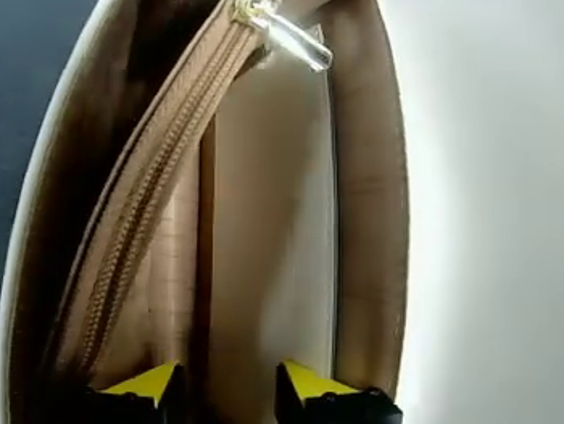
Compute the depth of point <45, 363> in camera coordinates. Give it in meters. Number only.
0.058
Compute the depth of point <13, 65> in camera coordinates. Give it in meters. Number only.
0.119
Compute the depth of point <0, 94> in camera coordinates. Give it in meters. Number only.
0.116
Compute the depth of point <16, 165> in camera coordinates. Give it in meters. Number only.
0.122
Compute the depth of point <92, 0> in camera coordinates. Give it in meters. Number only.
0.144
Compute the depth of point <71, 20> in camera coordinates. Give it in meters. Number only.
0.137
